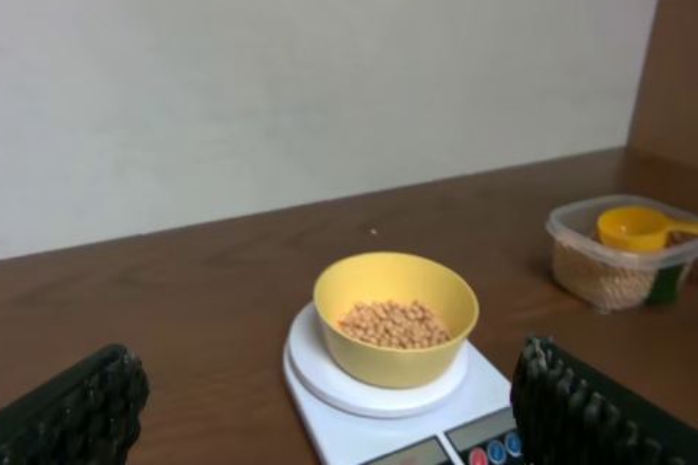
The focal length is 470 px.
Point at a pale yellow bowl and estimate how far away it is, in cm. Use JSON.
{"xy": [380, 275], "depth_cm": 39.9}
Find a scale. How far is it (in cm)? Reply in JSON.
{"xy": [435, 423], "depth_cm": 31.5}
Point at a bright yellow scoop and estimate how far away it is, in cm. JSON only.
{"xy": [635, 226], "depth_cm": 50.8}
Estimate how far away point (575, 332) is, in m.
0.439
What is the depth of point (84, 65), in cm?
50.8
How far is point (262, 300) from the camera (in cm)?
47.6
